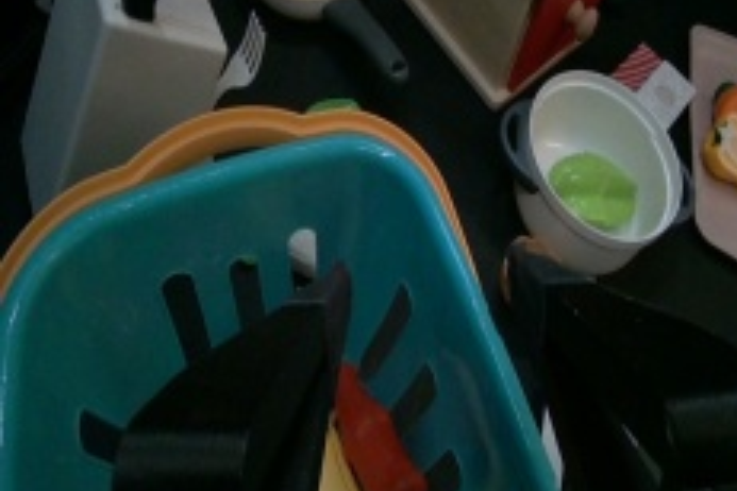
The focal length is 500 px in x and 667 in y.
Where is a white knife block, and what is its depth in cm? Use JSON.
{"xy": [113, 43], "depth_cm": 24.8}
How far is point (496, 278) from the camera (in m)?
0.354
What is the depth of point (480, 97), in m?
0.420
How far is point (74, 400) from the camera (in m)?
0.204
